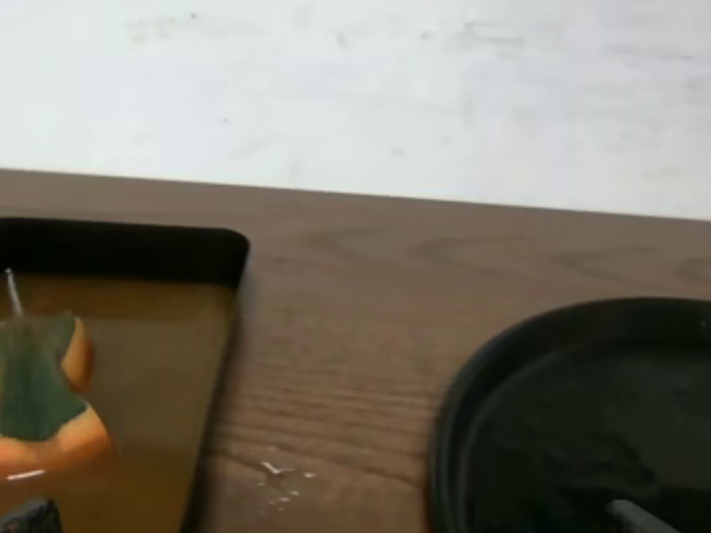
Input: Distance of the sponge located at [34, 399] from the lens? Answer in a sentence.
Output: Its depth is about 30.4 cm.
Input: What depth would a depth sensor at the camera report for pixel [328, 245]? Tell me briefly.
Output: Roughly 52.6 cm.
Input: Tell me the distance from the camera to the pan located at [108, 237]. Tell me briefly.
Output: Maybe 44.1 cm.
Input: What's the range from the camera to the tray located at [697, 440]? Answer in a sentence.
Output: I'd estimate 35.3 cm.
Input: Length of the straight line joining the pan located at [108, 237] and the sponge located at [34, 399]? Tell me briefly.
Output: Looks like 16.0 cm.
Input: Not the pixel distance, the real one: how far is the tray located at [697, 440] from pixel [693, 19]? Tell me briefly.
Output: Close to 35.2 cm.
